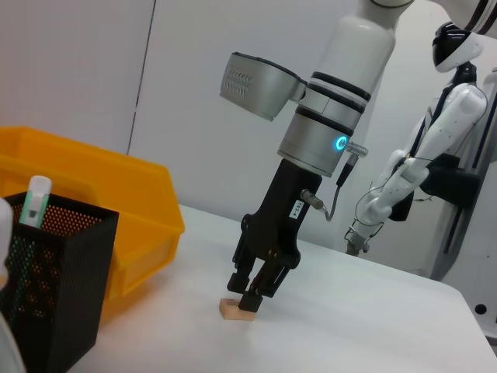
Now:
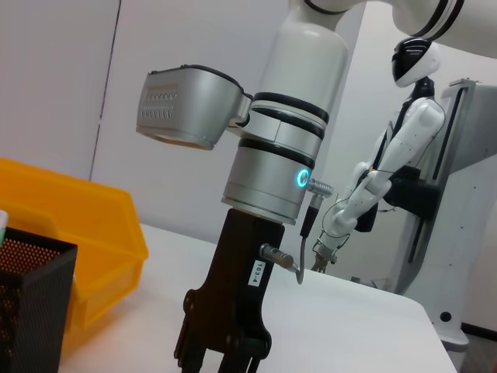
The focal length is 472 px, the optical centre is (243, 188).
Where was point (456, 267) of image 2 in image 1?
[494, 259]
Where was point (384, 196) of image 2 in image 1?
[420, 185]
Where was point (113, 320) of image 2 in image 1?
[150, 291]
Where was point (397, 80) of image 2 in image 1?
[437, 65]
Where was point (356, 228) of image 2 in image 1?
[390, 216]
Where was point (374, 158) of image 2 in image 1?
[411, 146]
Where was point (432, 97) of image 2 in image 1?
[473, 83]
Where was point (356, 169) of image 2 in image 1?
[392, 157]
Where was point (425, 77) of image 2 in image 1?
[467, 62]
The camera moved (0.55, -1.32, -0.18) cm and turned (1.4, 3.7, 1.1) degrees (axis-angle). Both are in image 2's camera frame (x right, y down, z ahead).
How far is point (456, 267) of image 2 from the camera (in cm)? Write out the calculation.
Match in image 1: (494, 259)
Lens distortion: small
Without the rotation = (494, 259) rotated by (-1.4, -3.7, -1.1) degrees = (458, 264)
Shift in y = 264 − 267 = -3 px, too small to triangulate
Depth by eye ≈ 187.4 cm
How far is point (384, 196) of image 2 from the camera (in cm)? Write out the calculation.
Match in image 1: (420, 185)
Lens distortion: small
Without the rotation = (420, 185) rotated by (-1.4, -3.7, -1.1) degrees = (386, 193)
Shift in y = 193 − 196 = -3 px, too small to triangulate
Depth by eye ≈ 191.3 cm
